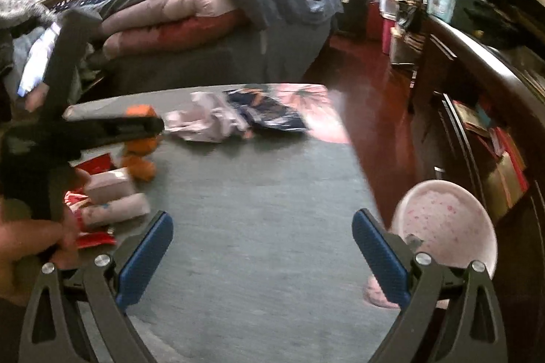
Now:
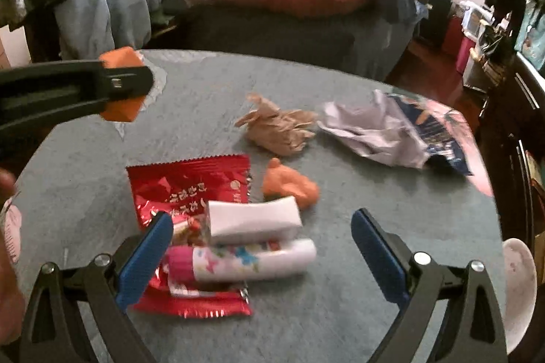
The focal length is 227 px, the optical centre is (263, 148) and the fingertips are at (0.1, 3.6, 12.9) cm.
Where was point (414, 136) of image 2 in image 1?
[222, 115]
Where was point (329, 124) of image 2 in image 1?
[170, 125]
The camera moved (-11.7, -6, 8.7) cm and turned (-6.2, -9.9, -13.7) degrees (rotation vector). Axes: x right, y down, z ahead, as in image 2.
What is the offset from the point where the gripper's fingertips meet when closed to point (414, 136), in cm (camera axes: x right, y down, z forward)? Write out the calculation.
Match in image 1: (222, 115)
Lens distortion: too large to triangulate
Estimated depth: about 16.1 cm
Right of the camera: about 12.8 cm
Down from the camera: about -1.0 cm
From the fingertips = (right, down, depth) - fingertips = (12.8, -1.0, 16.1) - (0.1, 3.6, 12.9) = (12.7, -4.6, 3.2) cm
If I closed now, would that point be between the fingertips? no
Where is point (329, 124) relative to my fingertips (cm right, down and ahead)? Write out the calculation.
Match in image 1: (170, 125)
Lens distortion: too large to triangulate
Estimated depth: about 20.2 cm
Right of the camera = (x - centre x) * depth / focal length = (329 - 263) * 20.2 / 227 = 5.9 cm
Down from the camera = (y - centre y) * depth / focal length = (124 - 148) * 20.2 / 227 = -2.1 cm
From the fingertips = (right, down, depth) - fingertips = (5.9, -2.1, 20.2) - (0.1, 3.6, 12.9) = (5.8, -5.7, 7.3) cm
If I closed now, would that point be between the fingertips? no
